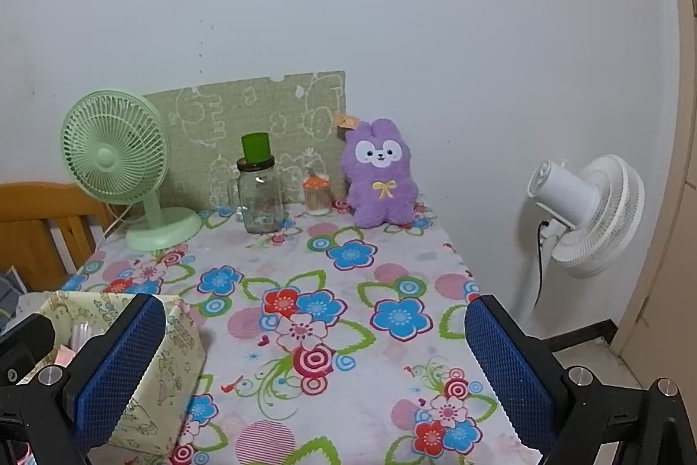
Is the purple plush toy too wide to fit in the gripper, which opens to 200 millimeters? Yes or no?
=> No
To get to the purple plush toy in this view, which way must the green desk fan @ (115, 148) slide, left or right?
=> right
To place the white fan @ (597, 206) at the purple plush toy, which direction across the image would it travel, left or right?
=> left
